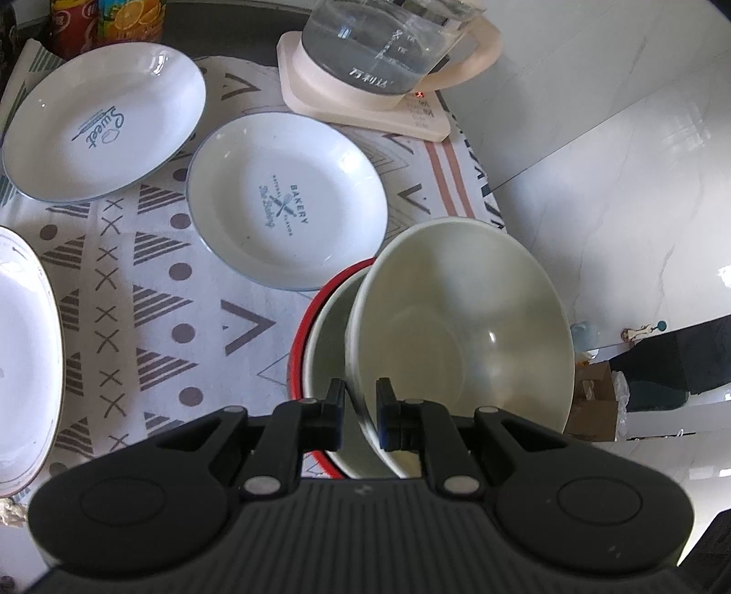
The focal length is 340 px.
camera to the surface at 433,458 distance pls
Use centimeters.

7.0

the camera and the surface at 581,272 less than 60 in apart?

Yes.

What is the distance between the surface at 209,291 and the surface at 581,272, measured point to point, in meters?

0.914

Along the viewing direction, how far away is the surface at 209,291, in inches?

9.3

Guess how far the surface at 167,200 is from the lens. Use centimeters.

23.5

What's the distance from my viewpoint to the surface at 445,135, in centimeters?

38.7

